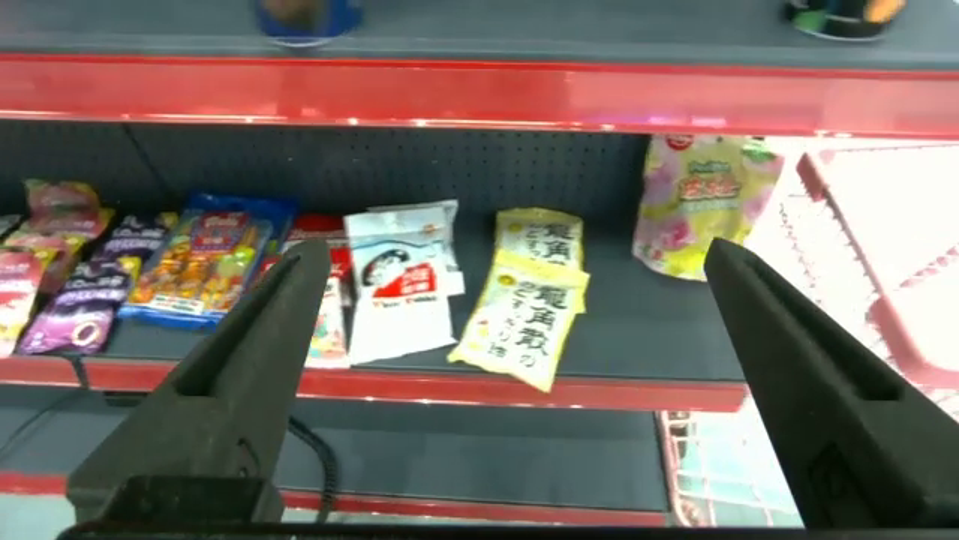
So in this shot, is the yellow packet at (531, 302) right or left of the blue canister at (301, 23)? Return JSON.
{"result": "right"}
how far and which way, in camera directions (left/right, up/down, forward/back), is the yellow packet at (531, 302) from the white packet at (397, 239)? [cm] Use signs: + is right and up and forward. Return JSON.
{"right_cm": 18.7, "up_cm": -8.8, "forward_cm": -3.8}
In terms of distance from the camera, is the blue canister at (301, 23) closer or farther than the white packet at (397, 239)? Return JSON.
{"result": "closer"}
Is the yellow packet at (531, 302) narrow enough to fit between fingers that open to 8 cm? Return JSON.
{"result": false}
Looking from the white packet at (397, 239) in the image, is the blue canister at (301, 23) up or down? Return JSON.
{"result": "up"}
